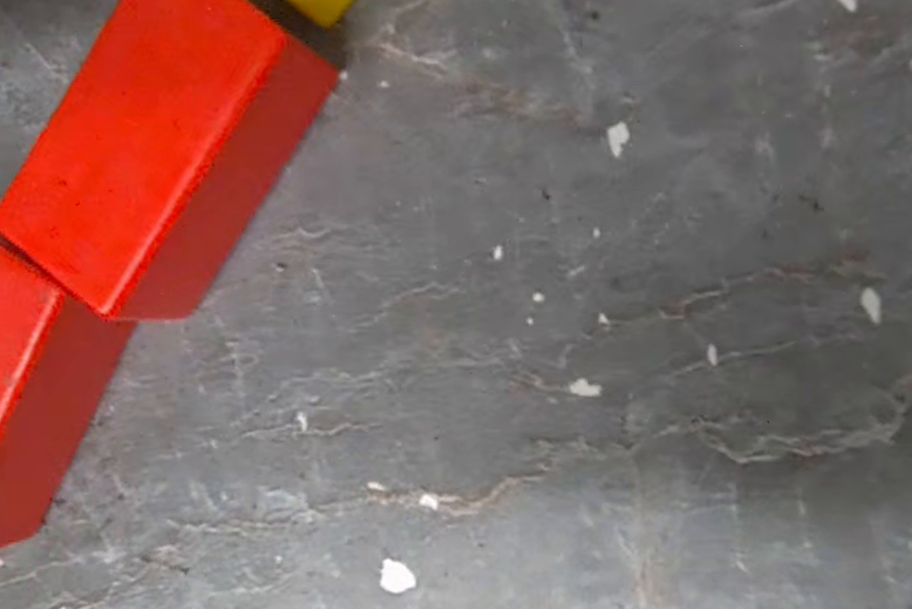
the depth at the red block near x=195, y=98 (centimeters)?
Its depth is about 16.6 centimeters.
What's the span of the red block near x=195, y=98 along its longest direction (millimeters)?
Best guess, 59 millimeters.
